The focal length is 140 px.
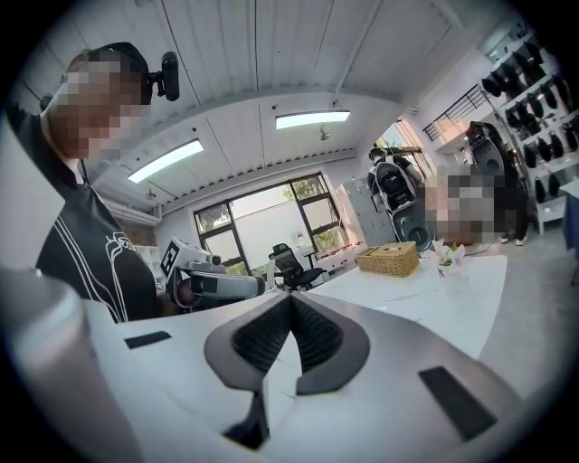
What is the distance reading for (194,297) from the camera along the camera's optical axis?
0.518 ft

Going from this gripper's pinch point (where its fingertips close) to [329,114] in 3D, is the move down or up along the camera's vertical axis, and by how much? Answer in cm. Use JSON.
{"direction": "up", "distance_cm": 170.1}

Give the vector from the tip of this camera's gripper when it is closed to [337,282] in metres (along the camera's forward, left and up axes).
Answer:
(0.565, -0.251, -0.248)

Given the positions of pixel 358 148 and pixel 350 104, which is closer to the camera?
pixel 350 104

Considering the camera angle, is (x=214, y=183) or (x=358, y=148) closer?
(x=214, y=183)

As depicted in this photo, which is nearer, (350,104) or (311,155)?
(350,104)

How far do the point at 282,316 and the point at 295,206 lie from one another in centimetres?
341.3

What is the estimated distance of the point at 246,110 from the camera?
1536 millimetres

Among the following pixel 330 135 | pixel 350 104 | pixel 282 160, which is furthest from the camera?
pixel 282 160

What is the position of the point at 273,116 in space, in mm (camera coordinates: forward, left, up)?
(1805, 288, 1733)

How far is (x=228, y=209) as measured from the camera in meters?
3.269

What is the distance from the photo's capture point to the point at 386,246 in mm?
589

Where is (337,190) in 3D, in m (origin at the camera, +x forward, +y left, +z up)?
(3.243, -1.145, 0.885)

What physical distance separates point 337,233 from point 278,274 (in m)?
1.998

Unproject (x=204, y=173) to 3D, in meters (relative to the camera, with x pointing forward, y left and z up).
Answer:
(2.488, 1.833, 1.111)

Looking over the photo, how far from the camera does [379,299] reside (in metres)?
0.378

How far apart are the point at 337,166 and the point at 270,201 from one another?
2128mm

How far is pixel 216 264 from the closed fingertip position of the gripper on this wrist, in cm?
17.9

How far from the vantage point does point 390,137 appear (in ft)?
13.364

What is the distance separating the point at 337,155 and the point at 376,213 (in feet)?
6.319

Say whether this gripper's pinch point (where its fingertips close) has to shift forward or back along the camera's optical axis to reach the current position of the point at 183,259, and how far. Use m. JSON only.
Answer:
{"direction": "forward", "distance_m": 0.070}

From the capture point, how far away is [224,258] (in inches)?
121.18

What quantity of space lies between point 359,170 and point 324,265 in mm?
2892

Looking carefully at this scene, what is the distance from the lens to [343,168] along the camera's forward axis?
3.569 m

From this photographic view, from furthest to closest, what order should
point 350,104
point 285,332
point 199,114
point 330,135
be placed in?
point 330,135
point 350,104
point 199,114
point 285,332

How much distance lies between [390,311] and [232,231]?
338.7cm

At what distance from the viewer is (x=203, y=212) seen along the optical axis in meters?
3.211
